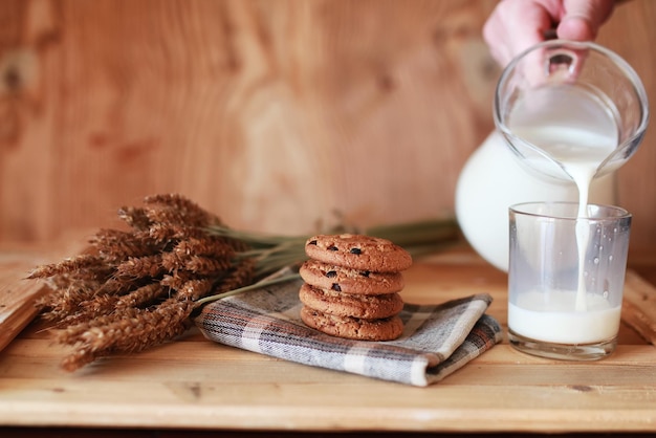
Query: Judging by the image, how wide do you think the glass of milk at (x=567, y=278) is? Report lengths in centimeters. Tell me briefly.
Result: Roughly 6.9 cm.
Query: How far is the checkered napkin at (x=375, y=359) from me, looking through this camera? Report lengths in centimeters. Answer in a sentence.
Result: It's about 64.3 cm away.
